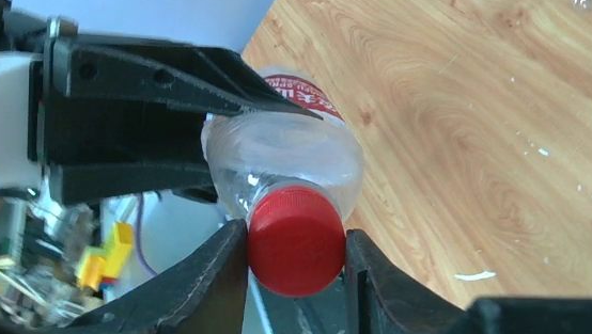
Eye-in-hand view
### please estimate depth for the surface at [403, 35]
[inches] No need to be exact.
about 19 in

### Between the surface at [46, 261] and the surface at [488, 96], how far is it, in inches? No need to be exact.
about 141 in

### what is distance of the surface at [188, 282] to the camera
[inches] No need to be exact.
about 4 in

### Figure out whether the surface at [552, 75] or the surface at [302, 64] is nearer the camera.
the surface at [552, 75]

### How far is the surface at [119, 49] from me, looking through this camera, in inches? No need to be exact.
about 8 in

### Quick one: depth of the surface at [488, 96], in inches? No need to be exact.
about 15 in

### Work out how far the surface at [188, 282] is from the surface at [403, 35]. [inches] No need to be exact.
about 17 in

